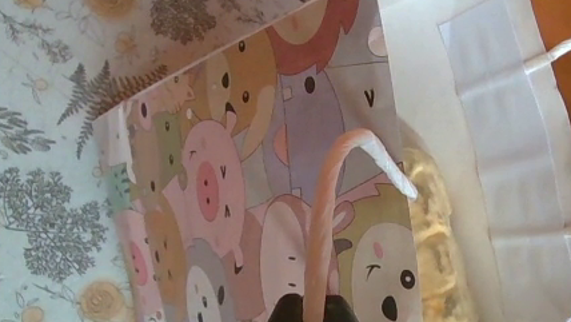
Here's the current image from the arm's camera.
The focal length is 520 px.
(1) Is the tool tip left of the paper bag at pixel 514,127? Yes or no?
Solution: yes
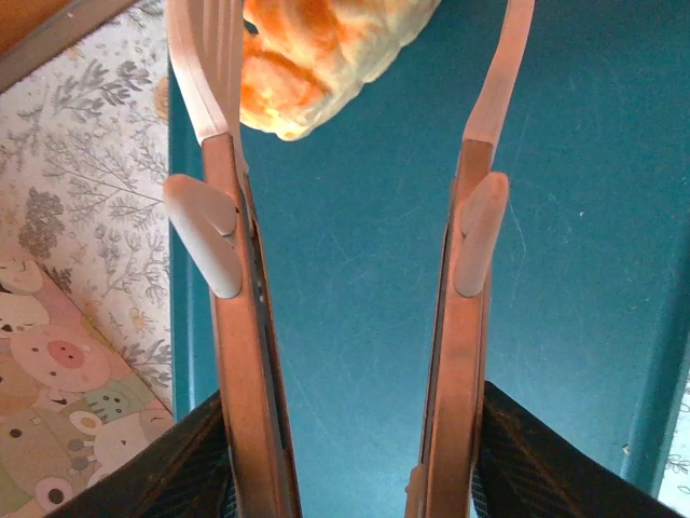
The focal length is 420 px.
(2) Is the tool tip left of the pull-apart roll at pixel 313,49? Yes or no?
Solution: no
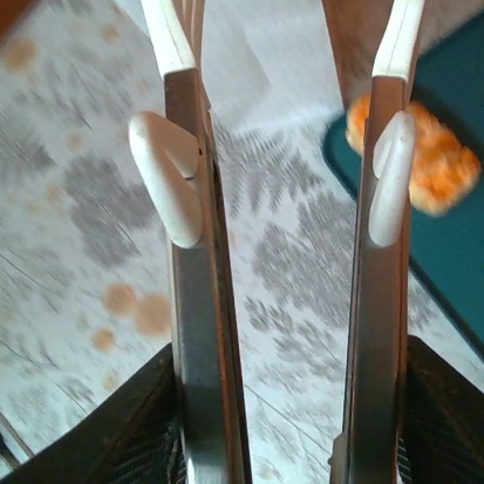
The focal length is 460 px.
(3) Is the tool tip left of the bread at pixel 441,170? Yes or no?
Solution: yes
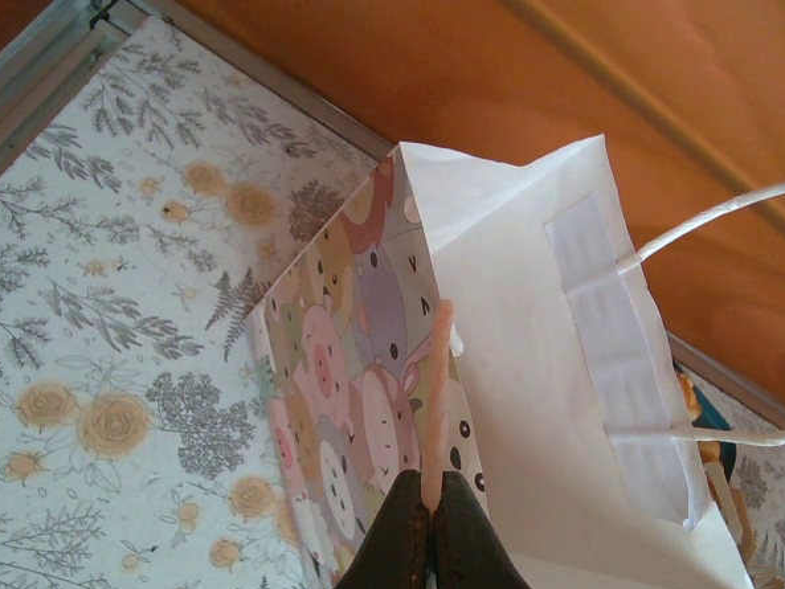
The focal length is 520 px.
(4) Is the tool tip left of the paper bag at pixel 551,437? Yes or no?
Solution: yes
